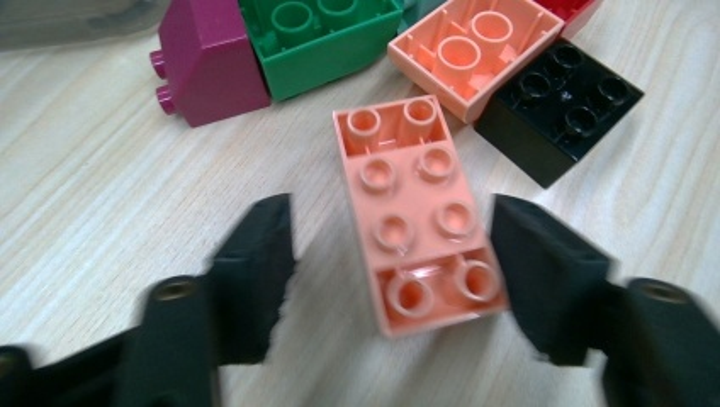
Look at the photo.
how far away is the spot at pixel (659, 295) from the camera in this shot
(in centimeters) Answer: 6.0cm
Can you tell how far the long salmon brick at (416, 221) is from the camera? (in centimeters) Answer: 9.6cm
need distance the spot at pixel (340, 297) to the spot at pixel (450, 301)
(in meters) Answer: 0.032m
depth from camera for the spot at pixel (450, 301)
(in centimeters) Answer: 9.2cm
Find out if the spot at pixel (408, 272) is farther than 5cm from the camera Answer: yes
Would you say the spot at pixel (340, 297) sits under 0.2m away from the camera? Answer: yes
